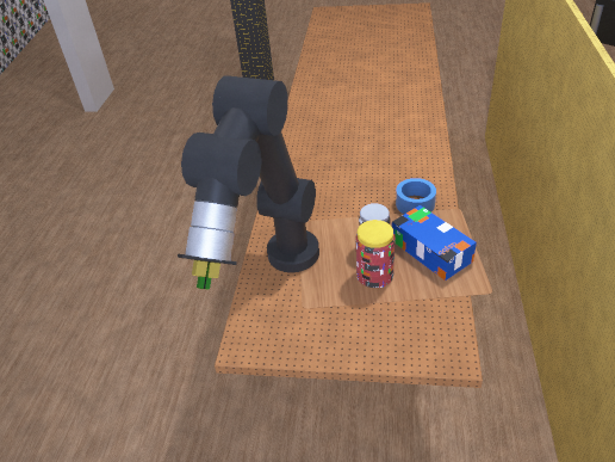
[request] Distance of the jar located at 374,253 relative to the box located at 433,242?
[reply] About 0.5 ft
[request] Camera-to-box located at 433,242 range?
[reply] About 4.3 ft
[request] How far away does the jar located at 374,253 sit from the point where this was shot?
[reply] About 4.0 ft
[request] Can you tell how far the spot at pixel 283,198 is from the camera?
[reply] About 4.0 ft
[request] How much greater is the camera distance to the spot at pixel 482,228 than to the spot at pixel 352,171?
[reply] About 2.8 ft
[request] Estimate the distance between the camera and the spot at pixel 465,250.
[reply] About 4.2 ft
